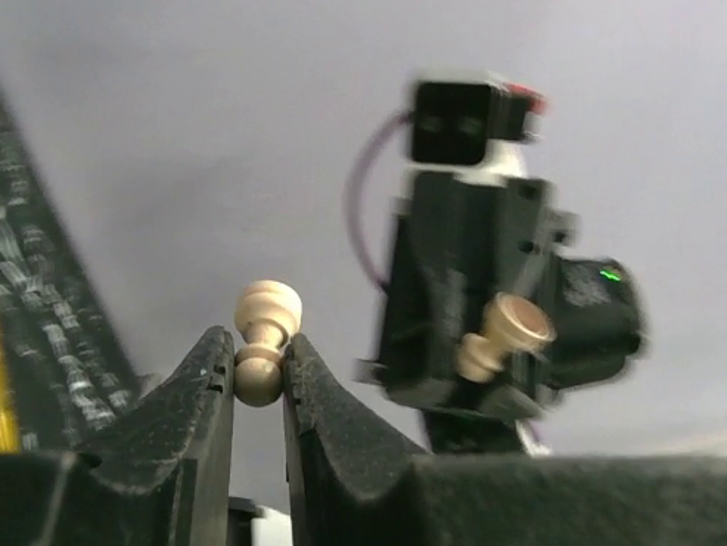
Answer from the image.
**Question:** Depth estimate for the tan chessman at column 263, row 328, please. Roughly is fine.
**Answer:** 136 millimeters

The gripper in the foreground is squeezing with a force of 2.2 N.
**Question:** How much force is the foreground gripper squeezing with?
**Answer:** 2.2 N

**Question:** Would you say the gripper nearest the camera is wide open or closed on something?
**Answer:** It is closed on a small, pale wooden piece.

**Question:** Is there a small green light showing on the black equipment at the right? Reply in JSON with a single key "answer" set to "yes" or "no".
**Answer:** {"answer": "yes"}

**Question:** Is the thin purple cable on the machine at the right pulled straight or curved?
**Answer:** The cable is curved, bowing out to the left of the machine.

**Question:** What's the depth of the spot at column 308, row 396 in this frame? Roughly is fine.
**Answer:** 100 millimeters

